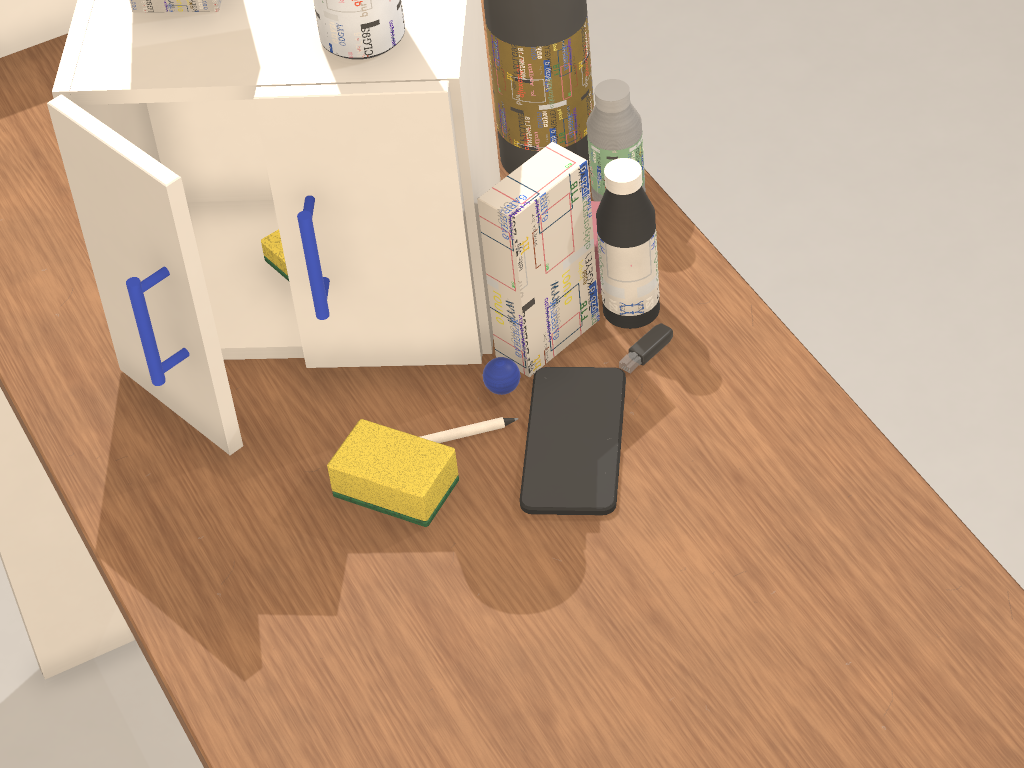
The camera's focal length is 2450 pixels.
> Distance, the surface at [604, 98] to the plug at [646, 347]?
roughly 0.7 feet
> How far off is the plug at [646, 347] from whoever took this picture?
roughly 6.6 feet
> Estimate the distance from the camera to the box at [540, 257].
roughly 6.4 feet
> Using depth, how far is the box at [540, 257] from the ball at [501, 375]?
roughly 0.3 feet
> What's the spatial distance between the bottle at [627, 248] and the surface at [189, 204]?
roughly 1.4 feet
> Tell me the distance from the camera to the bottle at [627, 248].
roughly 6.5 feet
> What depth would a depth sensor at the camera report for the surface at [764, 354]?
roughly 6.6 feet
